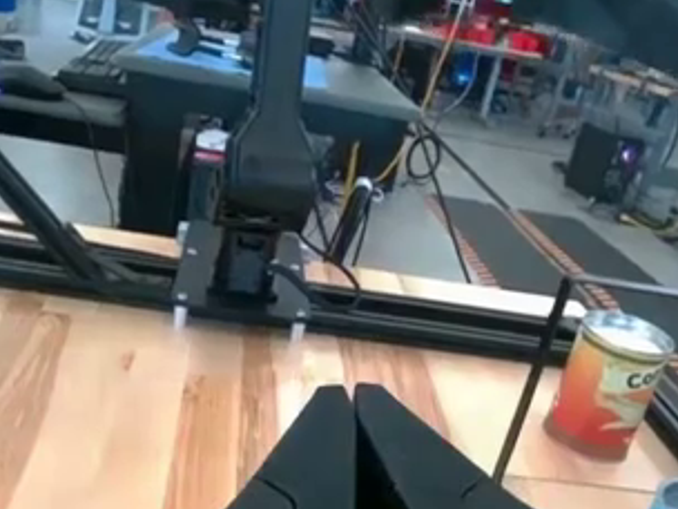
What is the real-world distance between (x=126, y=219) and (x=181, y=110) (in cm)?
19.8

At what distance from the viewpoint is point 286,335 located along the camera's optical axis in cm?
66.7

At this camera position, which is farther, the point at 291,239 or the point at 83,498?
the point at 291,239

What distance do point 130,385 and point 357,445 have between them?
19.25 inches

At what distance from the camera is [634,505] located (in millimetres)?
456

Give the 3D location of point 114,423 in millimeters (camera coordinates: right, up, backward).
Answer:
(-158, -118, -490)

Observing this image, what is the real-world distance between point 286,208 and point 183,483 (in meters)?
0.269

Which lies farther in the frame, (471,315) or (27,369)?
(471,315)

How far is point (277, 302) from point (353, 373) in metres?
0.100

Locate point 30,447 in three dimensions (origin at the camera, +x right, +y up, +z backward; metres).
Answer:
(-0.200, -0.125, -0.445)

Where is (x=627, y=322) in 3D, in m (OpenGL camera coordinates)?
(0.228, -0.055, -0.599)

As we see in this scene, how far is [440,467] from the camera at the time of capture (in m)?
0.077

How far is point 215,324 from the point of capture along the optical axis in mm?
655

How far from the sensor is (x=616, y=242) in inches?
160.61

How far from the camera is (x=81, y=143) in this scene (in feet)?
3.384

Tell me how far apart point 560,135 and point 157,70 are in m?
4.242

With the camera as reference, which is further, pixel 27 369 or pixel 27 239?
pixel 27 239

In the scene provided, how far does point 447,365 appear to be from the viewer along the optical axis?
681 mm

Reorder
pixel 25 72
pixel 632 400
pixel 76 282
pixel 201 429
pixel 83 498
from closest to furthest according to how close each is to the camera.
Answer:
pixel 83 498
pixel 201 429
pixel 632 400
pixel 76 282
pixel 25 72

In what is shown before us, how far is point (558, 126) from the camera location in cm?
487.5

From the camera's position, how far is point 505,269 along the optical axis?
10.684 feet

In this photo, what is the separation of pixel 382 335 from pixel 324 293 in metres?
0.074

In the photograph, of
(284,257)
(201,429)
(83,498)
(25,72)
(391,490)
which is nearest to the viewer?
(391,490)
